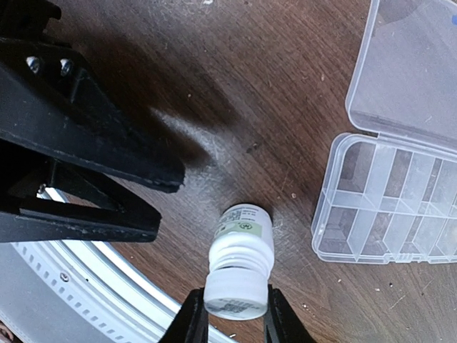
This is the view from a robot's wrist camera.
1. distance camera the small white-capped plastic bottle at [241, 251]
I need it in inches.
3.6 in
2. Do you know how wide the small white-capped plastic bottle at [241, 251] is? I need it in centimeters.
2.7 cm
